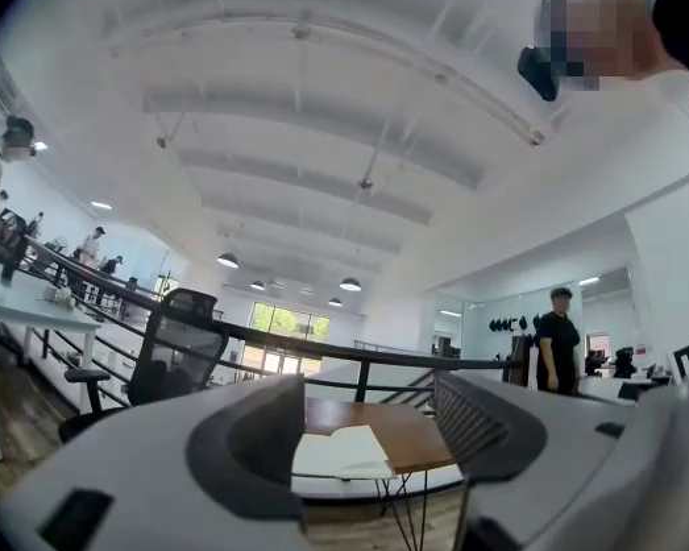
| the spot at pixel <283, 235> z distance from camera | 5.41 meters |
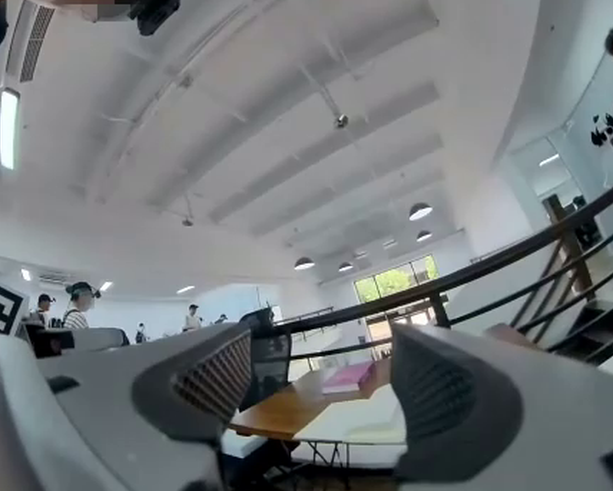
| the spot at pixel <202, 301> z distance from camera | 5.35 meters |
